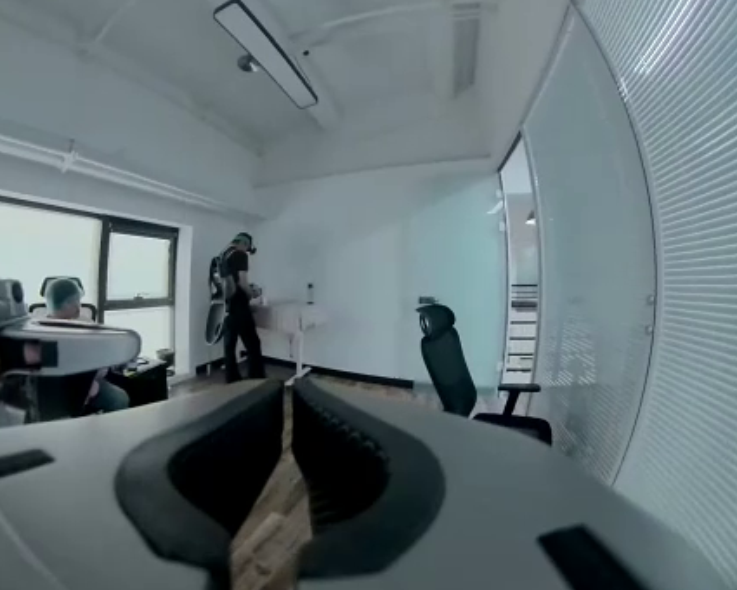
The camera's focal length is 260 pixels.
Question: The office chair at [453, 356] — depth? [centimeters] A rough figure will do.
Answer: Approximately 157 cm.

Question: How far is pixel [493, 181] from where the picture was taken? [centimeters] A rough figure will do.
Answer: Approximately 269 cm.

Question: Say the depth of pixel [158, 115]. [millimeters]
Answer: Approximately 1639 mm.

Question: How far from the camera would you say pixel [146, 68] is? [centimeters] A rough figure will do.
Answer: Approximately 131 cm.

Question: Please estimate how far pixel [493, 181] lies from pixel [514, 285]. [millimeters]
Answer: Approximately 1115 mm.

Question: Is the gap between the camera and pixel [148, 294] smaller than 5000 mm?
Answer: Yes.

